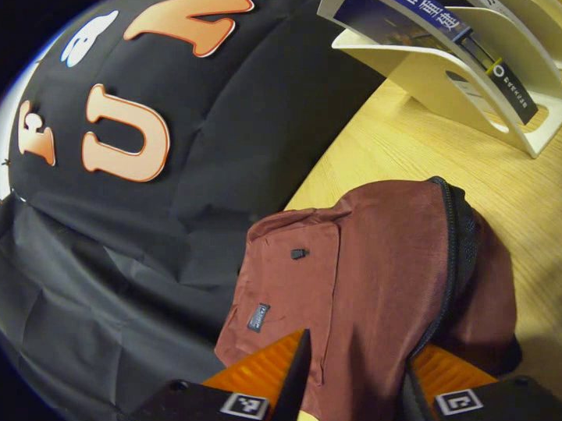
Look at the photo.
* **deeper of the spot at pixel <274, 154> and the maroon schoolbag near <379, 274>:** the spot at pixel <274, 154>
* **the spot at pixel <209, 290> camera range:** 75.2 cm
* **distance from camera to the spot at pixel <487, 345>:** 9.5 cm
